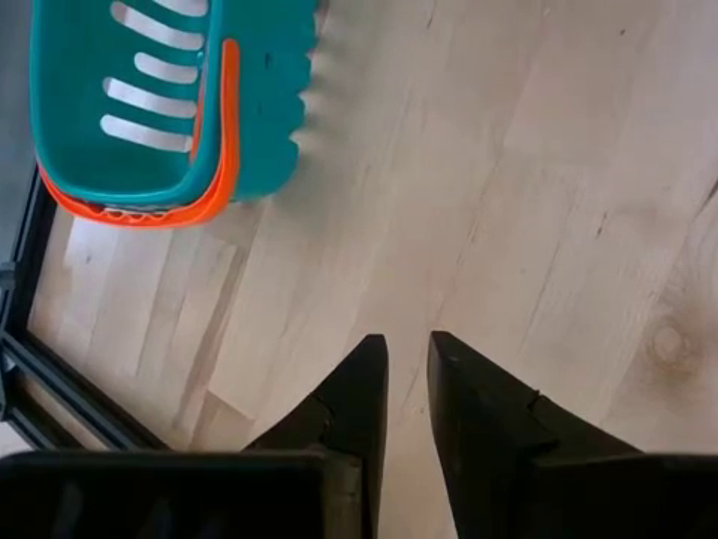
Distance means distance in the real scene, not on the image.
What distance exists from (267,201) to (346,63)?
0.103 meters

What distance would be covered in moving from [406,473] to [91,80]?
0.312 m

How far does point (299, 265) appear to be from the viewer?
1.042 feet

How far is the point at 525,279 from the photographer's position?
0.251m

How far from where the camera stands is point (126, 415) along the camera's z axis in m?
0.391

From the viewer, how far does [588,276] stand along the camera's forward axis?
0.777 feet

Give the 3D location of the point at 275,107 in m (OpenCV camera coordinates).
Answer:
(-0.049, -0.095, 0.283)

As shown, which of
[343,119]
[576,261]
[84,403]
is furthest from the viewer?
[84,403]

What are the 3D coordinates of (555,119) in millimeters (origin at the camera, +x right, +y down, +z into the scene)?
(100, -76, 247)

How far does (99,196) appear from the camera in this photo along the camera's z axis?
264mm

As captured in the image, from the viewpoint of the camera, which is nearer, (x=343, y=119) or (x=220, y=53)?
(x=220, y=53)

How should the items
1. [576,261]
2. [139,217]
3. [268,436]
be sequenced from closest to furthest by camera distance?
[268,436], [576,261], [139,217]

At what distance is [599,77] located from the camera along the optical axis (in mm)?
238

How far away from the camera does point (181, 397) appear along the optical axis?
14.31 inches

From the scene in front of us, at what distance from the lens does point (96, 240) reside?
1.380ft

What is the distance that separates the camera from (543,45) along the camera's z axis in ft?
0.824

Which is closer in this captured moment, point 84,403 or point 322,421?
point 322,421

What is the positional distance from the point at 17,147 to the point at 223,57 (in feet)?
7.979

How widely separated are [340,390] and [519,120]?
0.222m

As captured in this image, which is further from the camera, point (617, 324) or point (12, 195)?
point (12, 195)

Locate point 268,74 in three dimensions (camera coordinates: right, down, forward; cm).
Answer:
(-5.0, -10.8, 26.7)

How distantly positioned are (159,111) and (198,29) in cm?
6.8
